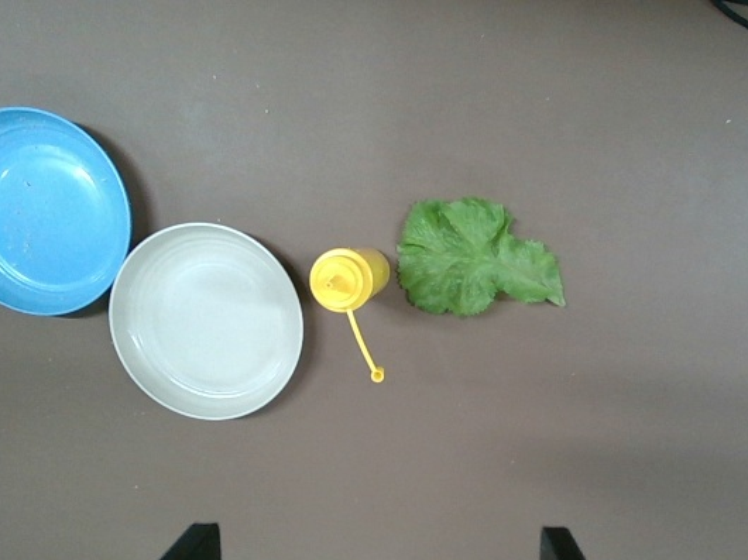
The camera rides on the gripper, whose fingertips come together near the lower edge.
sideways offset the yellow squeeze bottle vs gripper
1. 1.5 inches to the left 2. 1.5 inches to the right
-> 1
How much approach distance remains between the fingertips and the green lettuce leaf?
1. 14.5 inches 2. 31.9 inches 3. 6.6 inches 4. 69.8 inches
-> 1
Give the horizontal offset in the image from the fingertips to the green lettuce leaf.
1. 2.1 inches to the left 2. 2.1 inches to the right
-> 2
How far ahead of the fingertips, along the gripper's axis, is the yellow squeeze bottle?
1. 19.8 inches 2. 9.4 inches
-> 2
